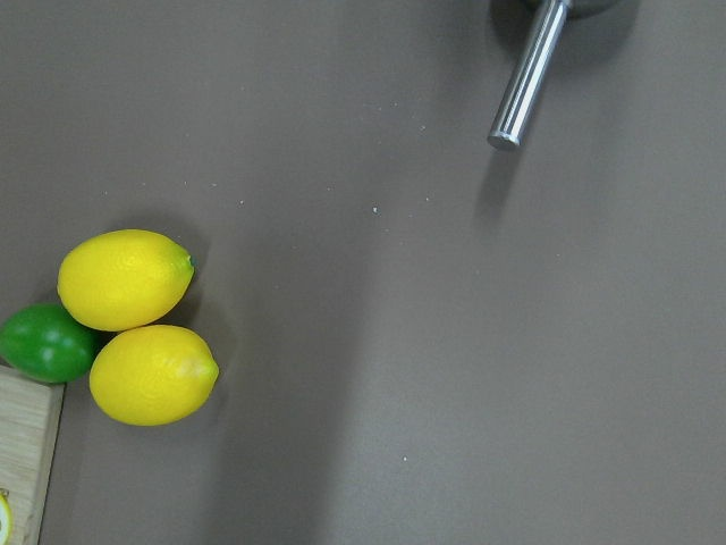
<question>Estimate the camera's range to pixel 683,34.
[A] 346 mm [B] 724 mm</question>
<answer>[A]</answer>
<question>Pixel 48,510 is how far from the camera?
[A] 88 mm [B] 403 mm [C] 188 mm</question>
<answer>[B]</answer>
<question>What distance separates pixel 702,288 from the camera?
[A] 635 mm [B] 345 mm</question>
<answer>[B]</answer>
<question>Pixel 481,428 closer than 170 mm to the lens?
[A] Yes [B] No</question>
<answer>[B]</answer>
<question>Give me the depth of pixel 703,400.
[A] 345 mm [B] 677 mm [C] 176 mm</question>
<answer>[A]</answer>
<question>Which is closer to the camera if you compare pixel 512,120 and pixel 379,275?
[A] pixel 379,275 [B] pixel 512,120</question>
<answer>[B]</answer>
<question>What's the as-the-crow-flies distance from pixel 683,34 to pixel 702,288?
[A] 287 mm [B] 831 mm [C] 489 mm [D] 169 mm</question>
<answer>[D]</answer>
